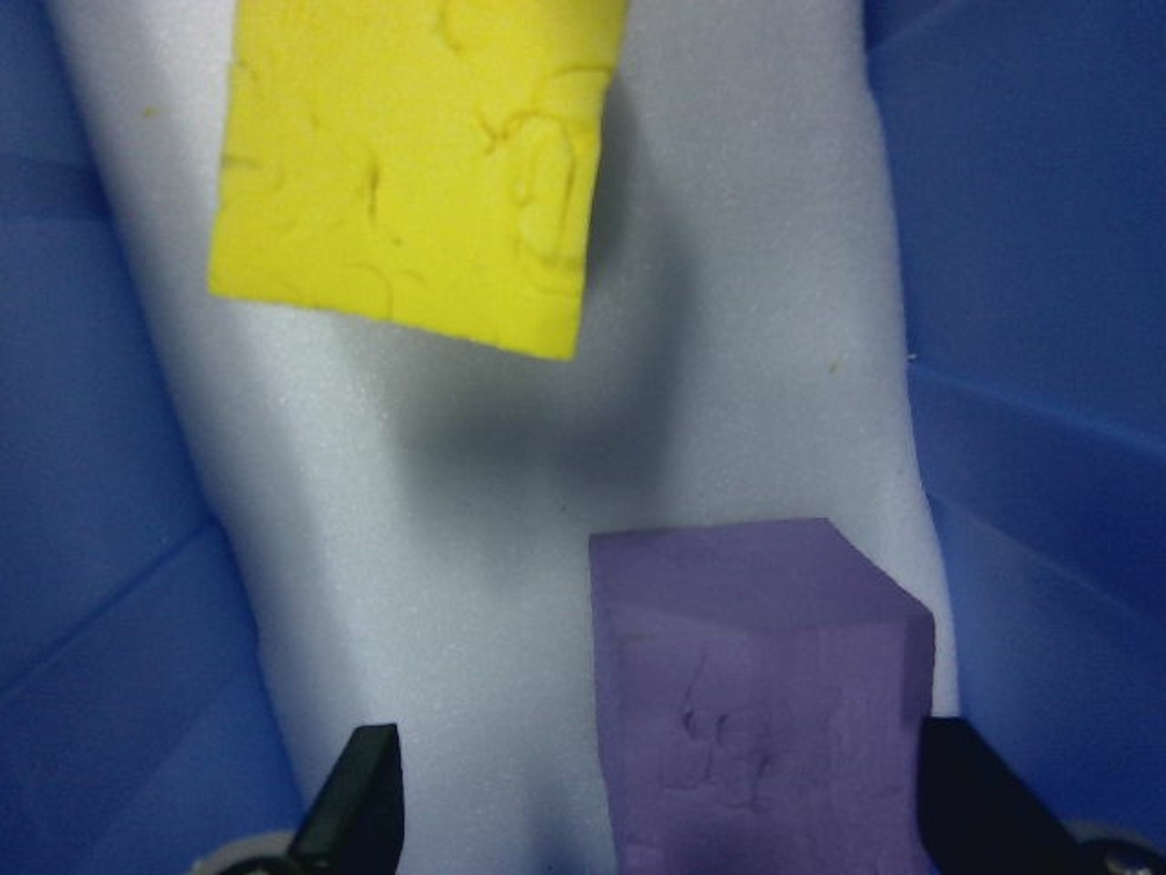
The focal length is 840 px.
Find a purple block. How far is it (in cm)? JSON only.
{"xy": [756, 695], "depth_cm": 15.0}
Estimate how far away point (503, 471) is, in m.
0.20
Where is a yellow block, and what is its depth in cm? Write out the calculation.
Location: (419, 164)
Edges: (227, 123), (594, 180)
Apparent size = sqrt((594 - 227)^2 + (180 - 123)^2) = 371 px
Physical size ≈ 5.7 cm
Distance = focal length * physical size / apparent size = 840 * 5.7 / 371 = 12.9 cm
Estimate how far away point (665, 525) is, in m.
0.21
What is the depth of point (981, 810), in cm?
11.7
